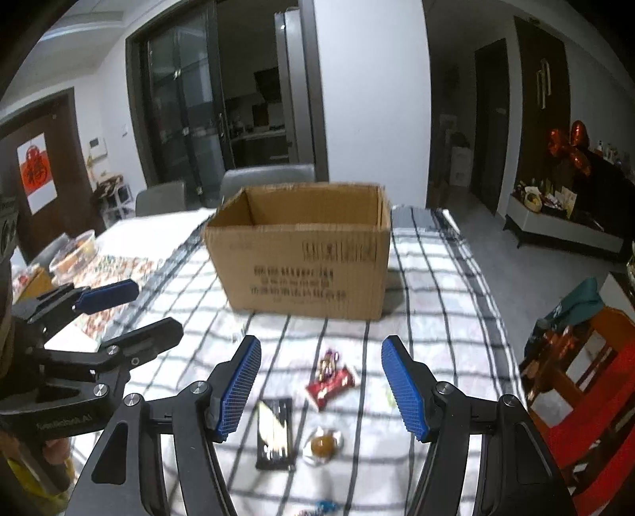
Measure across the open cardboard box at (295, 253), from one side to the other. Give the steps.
Real size ≈ 20.7 cm
Opposite edges: (292, 315), (300, 183)
Size in pixels = sqrt((300 - 292)^2 + (315 - 183)^2) = 132 px
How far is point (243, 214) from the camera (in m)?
0.398
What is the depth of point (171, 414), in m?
0.064
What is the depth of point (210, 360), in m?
0.302
